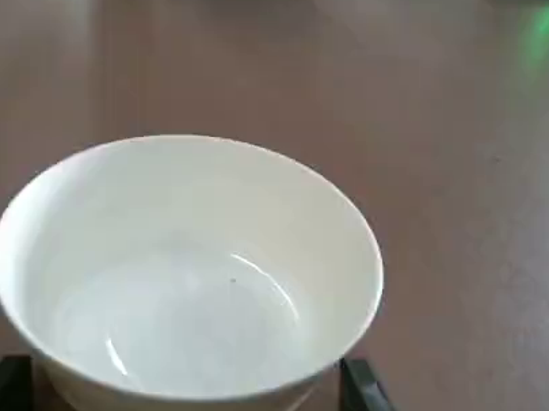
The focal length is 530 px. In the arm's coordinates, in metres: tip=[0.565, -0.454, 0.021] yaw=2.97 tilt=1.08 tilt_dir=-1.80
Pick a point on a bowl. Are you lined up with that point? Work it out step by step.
Bowl: pixel (189, 282)
Where the gripper would land if it went straight down: (186, 393)
Offset right in the image ≈ -0.002 m
Offset up in the image ≈ 0.043 m
Image right, in the arm's axes = (cos(yaw), sin(yaw)) = (cos(2.97), sin(2.97)) = (-0.985, 0.171)
Image up, in the arm's axes = (-sin(yaw), cos(yaw)) = (-0.171, -0.985)
Move = offset right * image right + offset up * image up = -0.002 * (-0.985, 0.171) + 0.043 * (-0.171, -0.985) = (-0.005, -0.043) m
Goal = tip + move = (0.565, -0.454) + (-0.005, -0.043) = (0.560, -0.497) m
Length of the move = sqrt((-0.005)^2 + (-0.043)^2) = 0.043 m
Lined up (within 0.02 m)? 0.043 >= 0.02, so no
